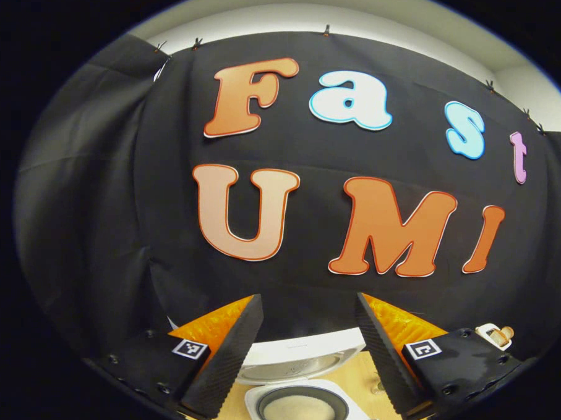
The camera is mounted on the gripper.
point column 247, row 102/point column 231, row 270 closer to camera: point column 247, row 102
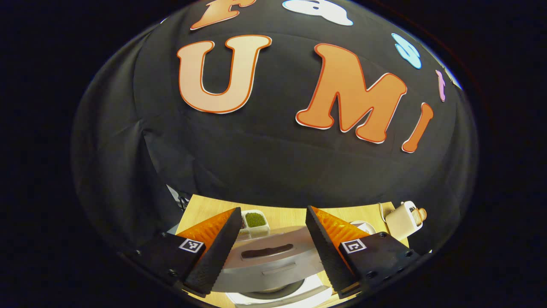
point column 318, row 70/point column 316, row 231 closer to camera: point column 316, row 231
